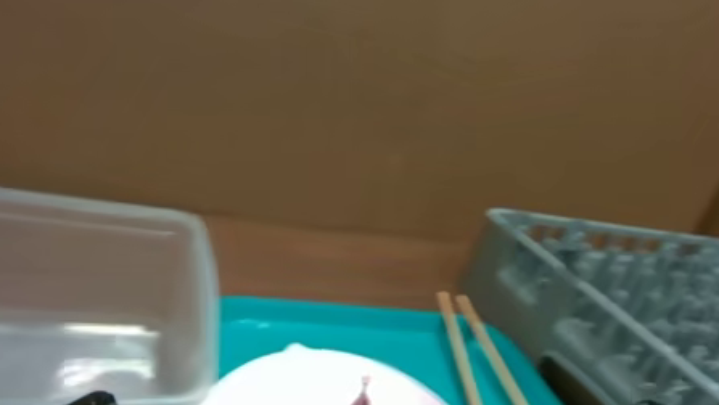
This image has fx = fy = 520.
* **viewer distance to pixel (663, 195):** 34 in
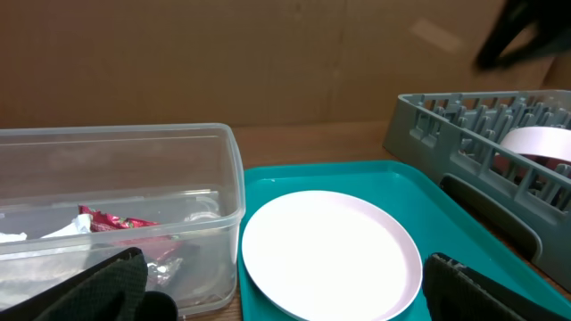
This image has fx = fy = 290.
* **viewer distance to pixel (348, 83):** 25 in
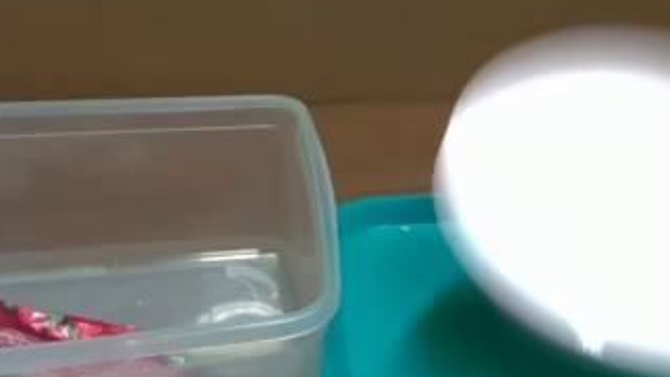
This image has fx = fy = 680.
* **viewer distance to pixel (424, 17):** 24 in
